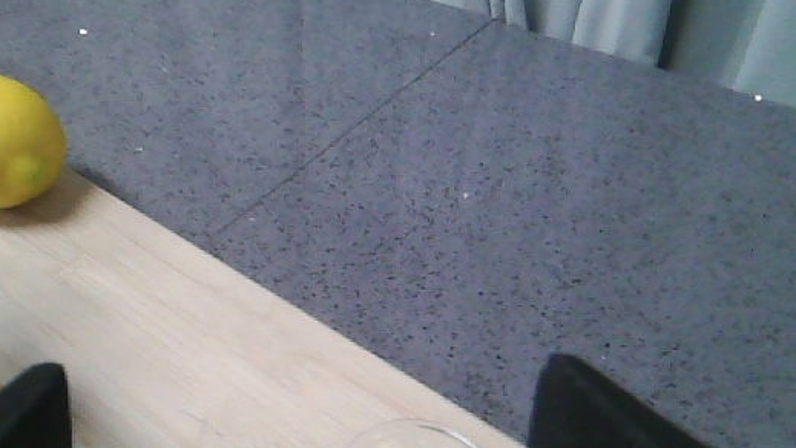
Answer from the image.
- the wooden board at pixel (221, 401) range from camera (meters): 0.30
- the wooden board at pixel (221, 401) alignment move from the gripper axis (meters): left by 0.03; down by 0.11
